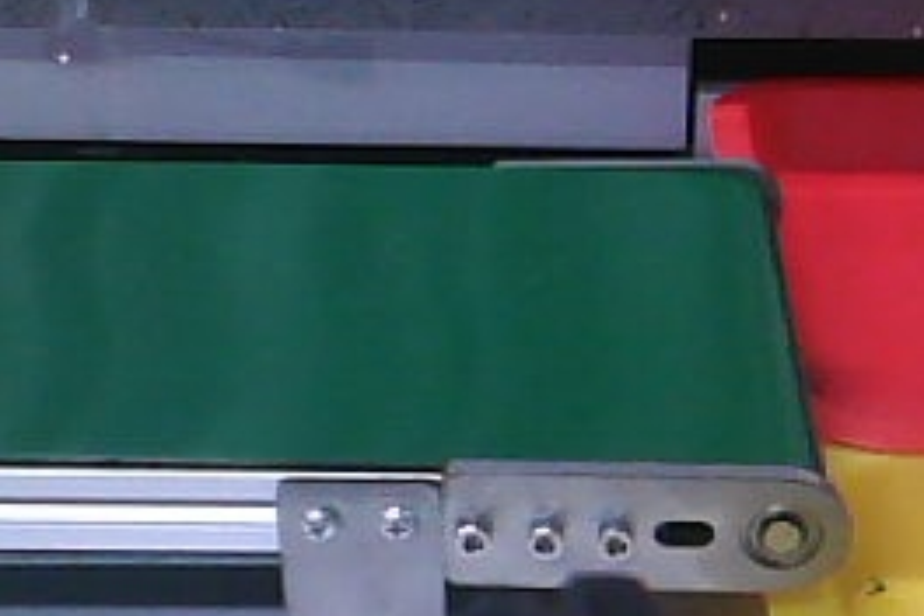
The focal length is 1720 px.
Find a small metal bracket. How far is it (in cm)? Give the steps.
Location: (362, 537)
Edge pixels: (288, 615), (442, 610)
Size in pixels = sqrt((442 - 288)^2 + (615 - 610)^2) = 154 px
Actual size ≈ 3.2 cm
Distance = focal length * actual size / size in pixels = 1720 * 3.2 / 154 = 35.7 cm
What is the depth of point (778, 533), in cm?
34.0
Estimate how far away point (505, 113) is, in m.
0.642
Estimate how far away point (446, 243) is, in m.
0.436
